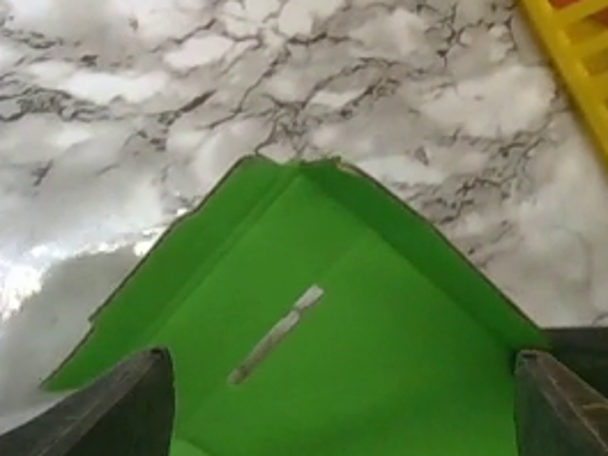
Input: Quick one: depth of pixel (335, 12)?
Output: About 30.7 cm.
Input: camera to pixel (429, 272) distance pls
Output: 23.7 cm, roughly.
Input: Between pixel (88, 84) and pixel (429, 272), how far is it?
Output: Somewhere around 10.6 cm.
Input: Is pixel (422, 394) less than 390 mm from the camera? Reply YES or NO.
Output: YES.
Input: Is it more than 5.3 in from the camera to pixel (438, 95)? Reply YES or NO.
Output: YES.
